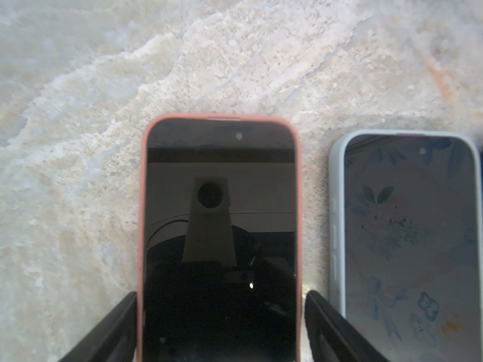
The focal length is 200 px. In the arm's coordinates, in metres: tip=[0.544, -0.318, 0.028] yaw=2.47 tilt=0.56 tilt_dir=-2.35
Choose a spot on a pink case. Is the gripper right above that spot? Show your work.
Pink case: pixel (142, 219)
Going straight down, the gripper lands at: (221, 302)
Gap right in the image ~ -0.036 m
Gap up in the image ~ 0.036 m
Image right, in the arm's axes = (cos(yaw), sin(yaw)) = (cos(2.47), sin(2.47)) = (-0.783, 0.622)
Image up, in the arm's axes = (-sin(yaw), cos(yaw)) = (-0.622, -0.783)
Move = gap right * image right + gap up * image up = -0.036 * (-0.783, 0.622) + 0.036 * (-0.622, -0.783) = (0.006, -0.051) m
Goal = tip + move = (0.544, -0.318) + (0.006, -0.051) = (0.550, -0.369) m
Length of the move = sqrt(0.006**2 + (-0.051)**2) = 0.051 m
Lined up (within 0.02 m)? 0.051 >= 0.02, so no
